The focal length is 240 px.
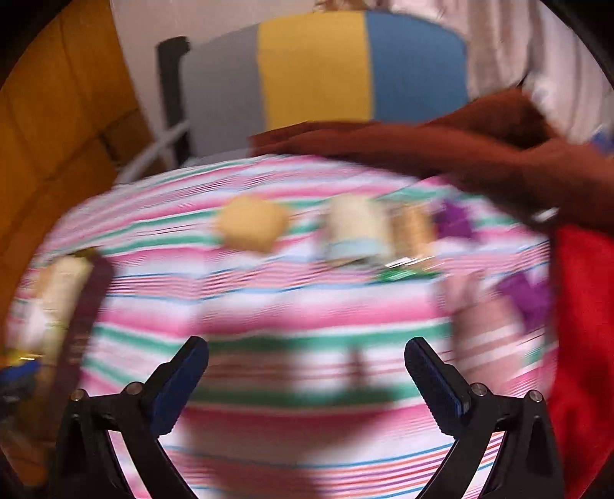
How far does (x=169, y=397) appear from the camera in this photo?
65mm

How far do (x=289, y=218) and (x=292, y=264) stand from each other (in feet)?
0.15

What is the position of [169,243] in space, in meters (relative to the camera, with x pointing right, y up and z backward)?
(-0.173, 0.033, -0.264)

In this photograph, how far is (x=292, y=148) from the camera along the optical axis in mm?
347

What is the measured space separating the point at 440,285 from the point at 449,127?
0.29m

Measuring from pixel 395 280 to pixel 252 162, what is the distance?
29.2 cm

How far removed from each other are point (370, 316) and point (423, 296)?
0.05 meters

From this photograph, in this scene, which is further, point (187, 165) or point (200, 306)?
point (187, 165)

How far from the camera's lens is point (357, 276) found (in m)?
0.20

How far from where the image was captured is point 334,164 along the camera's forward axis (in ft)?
1.04

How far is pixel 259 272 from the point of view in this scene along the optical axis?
0.696 ft

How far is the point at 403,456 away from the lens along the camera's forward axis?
112mm

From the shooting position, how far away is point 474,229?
0.20 meters

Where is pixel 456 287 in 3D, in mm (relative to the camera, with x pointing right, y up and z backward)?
(129, -16, -172)

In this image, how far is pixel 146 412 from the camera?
0.05 meters

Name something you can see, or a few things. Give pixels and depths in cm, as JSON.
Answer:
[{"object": "yellow sponge", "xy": [249, 225], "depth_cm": 20.8}, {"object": "pale roll", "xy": [356, 230], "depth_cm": 18.9}]

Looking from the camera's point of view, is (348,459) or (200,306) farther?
(200,306)

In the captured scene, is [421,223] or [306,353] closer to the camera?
[306,353]
